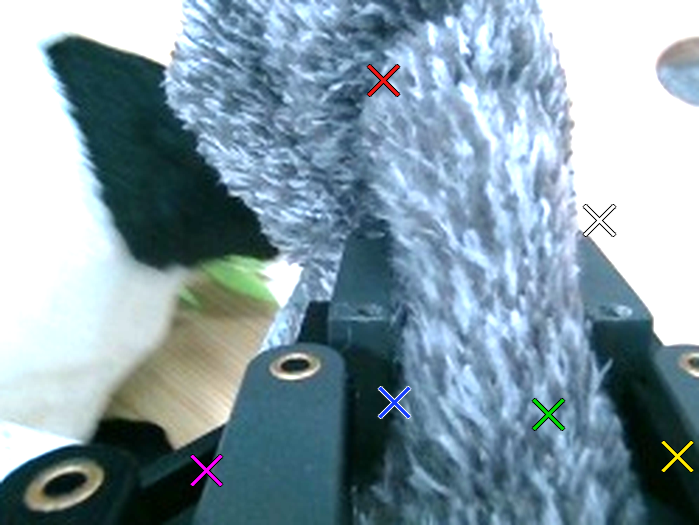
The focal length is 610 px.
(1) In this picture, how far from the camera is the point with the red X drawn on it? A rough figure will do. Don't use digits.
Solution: nine centimetres
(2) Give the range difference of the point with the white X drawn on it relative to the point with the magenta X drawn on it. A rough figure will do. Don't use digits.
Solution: sixteen centimetres
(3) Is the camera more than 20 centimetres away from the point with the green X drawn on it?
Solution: no
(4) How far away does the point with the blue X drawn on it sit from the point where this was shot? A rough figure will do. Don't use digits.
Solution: eight centimetres
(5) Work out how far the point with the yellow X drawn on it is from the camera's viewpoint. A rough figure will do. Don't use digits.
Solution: six centimetres
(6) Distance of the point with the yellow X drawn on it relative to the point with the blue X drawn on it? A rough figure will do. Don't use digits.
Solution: three centimetres
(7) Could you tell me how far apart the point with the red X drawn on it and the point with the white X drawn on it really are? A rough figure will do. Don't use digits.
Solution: seventeen centimetres
